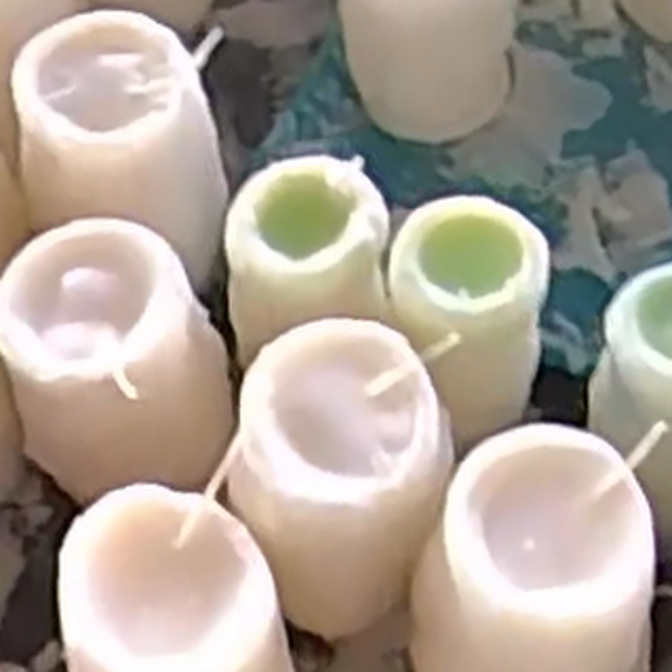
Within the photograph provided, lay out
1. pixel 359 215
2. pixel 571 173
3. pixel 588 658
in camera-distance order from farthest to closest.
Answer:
pixel 571 173, pixel 359 215, pixel 588 658

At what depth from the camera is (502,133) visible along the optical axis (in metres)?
0.640

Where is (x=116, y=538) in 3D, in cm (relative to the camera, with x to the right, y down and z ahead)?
(-6.3, 5.8, 45.3)

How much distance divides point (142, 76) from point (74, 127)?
0.030 metres

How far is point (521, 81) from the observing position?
2.118 feet

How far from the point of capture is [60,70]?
1.774 feet

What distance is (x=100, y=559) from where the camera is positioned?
1.479ft

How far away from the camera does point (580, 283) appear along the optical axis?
608mm

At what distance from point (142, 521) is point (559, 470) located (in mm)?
123

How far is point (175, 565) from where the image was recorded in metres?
0.450

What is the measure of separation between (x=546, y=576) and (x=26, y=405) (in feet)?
0.587

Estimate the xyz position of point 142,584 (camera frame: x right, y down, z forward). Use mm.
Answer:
(-55, 71, 448)

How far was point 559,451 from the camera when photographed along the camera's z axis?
45.7 centimetres

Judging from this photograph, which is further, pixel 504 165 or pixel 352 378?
pixel 504 165

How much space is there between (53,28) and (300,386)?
0.555 ft

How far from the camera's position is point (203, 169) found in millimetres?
532

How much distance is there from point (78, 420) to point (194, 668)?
104 millimetres

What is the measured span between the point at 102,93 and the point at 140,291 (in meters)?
0.084

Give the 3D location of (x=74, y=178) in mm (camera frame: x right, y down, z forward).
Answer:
(-89, -54, 531)

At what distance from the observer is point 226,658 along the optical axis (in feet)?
1.413

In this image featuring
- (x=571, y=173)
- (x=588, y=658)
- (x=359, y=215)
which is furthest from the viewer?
(x=571, y=173)
